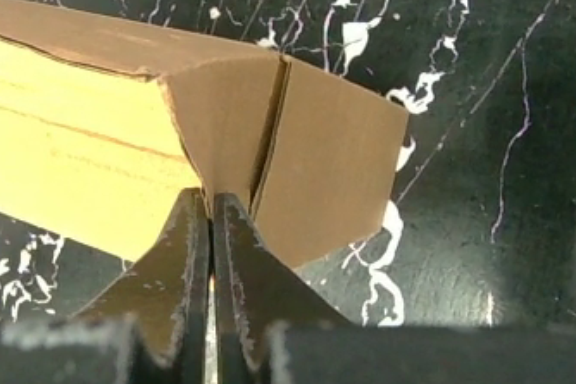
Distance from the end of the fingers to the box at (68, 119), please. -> 5.7 cm
